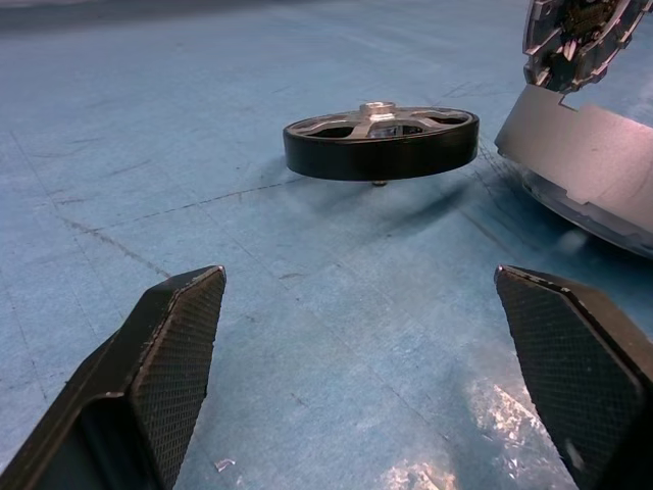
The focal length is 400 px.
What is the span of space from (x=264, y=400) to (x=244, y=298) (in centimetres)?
3.7

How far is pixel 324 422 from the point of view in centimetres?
10.2

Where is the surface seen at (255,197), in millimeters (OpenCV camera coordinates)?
(-32, -23, 175)

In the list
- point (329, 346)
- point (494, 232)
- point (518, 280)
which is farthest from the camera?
point (494, 232)

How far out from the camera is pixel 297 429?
0.100 metres

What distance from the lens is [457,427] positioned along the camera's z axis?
0.102 meters

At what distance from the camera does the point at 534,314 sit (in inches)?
3.26

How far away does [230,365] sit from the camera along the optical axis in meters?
0.112

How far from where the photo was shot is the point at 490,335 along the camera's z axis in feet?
0.409

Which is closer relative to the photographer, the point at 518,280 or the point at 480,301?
the point at 518,280

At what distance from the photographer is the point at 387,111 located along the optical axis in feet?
0.561

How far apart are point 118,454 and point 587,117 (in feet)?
0.513

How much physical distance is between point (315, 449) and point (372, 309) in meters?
0.048

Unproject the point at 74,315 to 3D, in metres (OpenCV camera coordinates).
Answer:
(-0.079, 0.021, 0.124)

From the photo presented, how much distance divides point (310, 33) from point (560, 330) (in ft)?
1.300

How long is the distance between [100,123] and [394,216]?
0.176 metres

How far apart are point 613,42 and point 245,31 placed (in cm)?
33.7

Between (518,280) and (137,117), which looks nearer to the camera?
(518,280)

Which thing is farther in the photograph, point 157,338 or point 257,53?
point 257,53

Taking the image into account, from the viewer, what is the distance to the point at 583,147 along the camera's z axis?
0.133m

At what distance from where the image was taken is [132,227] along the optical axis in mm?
157

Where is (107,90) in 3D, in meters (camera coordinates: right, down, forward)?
(-0.147, -0.106, 0.263)

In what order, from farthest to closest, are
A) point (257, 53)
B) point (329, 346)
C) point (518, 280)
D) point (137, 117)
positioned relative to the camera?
point (257, 53)
point (137, 117)
point (329, 346)
point (518, 280)
